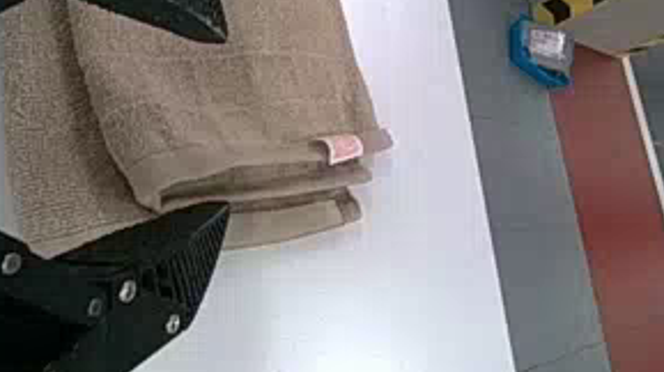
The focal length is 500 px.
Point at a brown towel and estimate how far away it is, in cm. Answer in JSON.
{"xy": [161, 122], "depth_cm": 24.8}
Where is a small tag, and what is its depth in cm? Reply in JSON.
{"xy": [343, 145], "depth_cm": 31.1}
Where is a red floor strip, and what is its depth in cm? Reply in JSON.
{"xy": [644, 315], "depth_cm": 210.0}
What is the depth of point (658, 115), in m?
2.929
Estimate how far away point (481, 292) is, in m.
0.375
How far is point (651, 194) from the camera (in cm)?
252.1
